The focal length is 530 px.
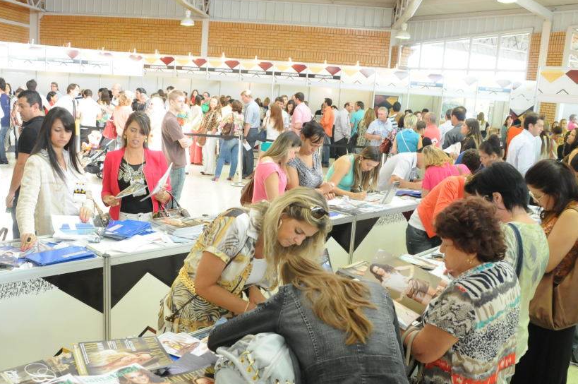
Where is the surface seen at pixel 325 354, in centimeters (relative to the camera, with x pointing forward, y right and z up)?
(133, 9, -41)

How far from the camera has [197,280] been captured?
208 cm

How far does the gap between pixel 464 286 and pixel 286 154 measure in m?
2.15

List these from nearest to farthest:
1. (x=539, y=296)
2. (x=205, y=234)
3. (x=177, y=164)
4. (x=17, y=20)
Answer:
(x=205, y=234) → (x=539, y=296) → (x=177, y=164) → (x=17, y=20)

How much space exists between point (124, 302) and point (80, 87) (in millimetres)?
11345

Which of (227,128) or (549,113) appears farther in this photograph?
(549,113)

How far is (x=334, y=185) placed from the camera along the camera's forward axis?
4.76m

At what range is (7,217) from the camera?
20.1ft

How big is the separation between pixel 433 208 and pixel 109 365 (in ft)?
8.68

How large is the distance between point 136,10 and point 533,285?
61.4ft

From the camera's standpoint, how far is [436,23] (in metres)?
16.6

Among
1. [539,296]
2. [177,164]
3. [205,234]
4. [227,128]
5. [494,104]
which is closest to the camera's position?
[205,234]

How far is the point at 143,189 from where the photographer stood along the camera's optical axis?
347 cm

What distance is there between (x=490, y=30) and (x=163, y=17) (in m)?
10.7

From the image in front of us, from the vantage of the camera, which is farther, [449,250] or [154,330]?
[154,330]

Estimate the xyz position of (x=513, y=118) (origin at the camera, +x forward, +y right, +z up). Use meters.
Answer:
(10.35, 4.34, 1.41)

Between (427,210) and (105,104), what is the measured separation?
301 inches

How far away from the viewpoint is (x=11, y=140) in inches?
454

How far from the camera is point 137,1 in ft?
60.6

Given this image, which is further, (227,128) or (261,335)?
(227,128)

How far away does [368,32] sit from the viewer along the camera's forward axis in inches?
695

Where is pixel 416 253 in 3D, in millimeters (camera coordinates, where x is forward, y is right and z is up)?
(4044, 967, -463)

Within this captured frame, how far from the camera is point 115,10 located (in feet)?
61.2
